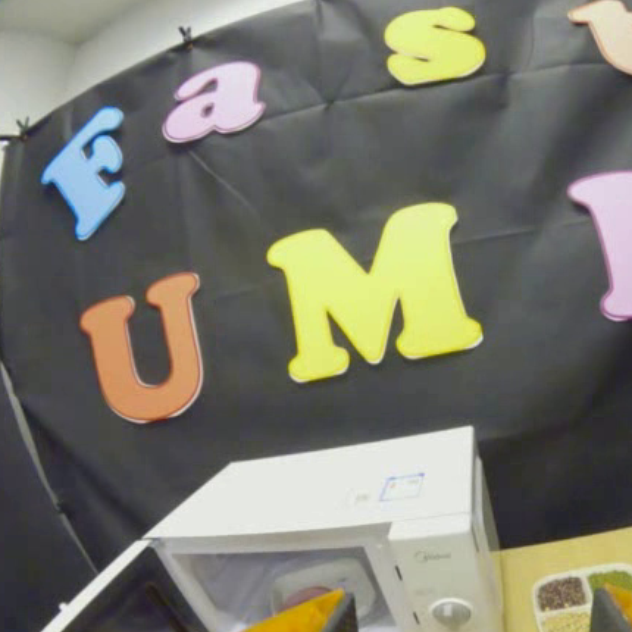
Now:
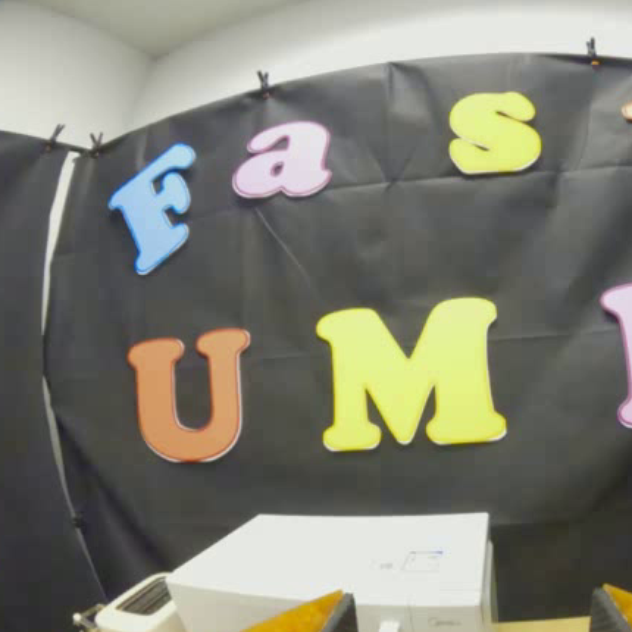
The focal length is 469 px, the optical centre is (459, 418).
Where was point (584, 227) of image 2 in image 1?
[540, 123]
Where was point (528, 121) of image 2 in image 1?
[468, 31]
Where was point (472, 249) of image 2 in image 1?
[423, 156]
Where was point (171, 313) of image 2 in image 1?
[117, 272]
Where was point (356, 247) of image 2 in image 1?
[299, 171]
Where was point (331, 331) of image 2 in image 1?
[283, 257]
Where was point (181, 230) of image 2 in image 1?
[117, 188]
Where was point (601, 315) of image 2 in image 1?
[570, 207]
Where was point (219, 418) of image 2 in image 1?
[180, 368]
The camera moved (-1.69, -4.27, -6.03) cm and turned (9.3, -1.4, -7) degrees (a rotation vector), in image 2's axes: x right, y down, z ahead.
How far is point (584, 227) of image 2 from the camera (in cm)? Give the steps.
In image 1: (540, 123)
Lens distortion: too large to triangulate
Estimated depth ≈ 83.4 cm
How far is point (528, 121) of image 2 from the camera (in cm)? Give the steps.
In image 1: (468, 31)
Lens distortion: too large to triangulate
Estimated depth ≈ 81.2 cm
